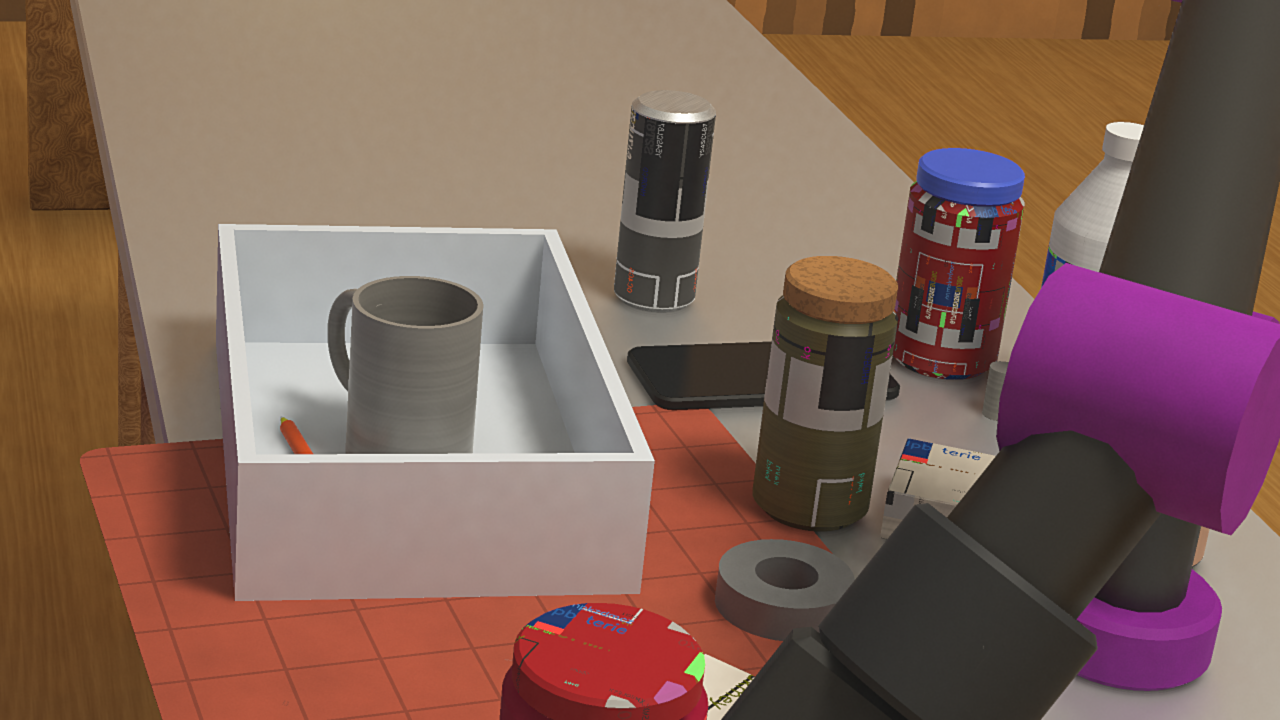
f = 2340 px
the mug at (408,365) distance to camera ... 1.21 m
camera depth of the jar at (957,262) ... 1.40 m
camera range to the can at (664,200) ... 1.46 m
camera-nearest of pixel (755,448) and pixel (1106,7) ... Pixel (755,448)
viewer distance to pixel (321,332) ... 1.39 m
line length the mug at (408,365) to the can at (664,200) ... 0.30 m
